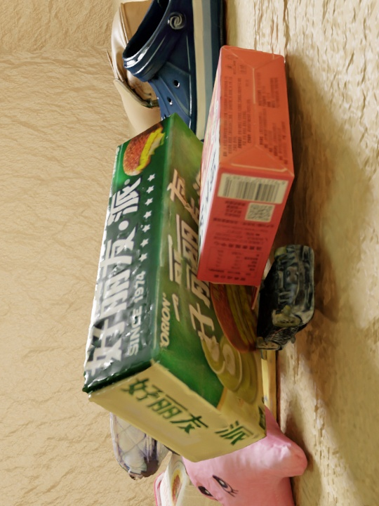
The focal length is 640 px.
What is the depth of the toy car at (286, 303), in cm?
41.4
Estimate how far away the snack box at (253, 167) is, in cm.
41.9
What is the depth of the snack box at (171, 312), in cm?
46.8
